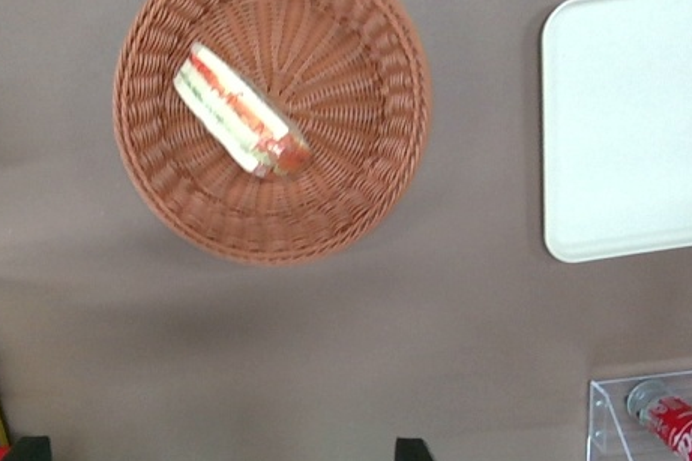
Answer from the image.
| the sandwich at pixel <240, 113> width across (metres) | 0.052 |
| the cream tray at pixel <649, 117> distance to camera (metres) | 0.586 |
| distance camera to the reddish-brown wicker basket at pixel <373, 57> (metres) | 0.556 |
